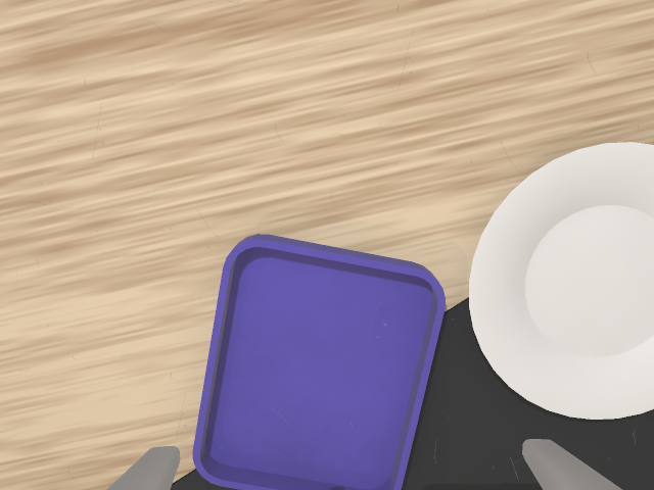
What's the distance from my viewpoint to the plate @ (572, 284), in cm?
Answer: Roughly 34.1 cm.
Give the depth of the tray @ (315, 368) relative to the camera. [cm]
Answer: Roughly 35.2 cm.
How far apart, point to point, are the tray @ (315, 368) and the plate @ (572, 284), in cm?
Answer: Roughly 16.6 cm.
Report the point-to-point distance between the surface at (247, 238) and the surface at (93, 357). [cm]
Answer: Roughly 12.9 cm.
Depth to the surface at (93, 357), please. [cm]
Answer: Roughly 35.6 cm.
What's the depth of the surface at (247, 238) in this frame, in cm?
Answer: Roughly 33.2 cm.
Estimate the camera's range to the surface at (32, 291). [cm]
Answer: Roughly 34.8 cm.
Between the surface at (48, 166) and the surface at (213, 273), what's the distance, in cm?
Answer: Roughly 11.6 cm.
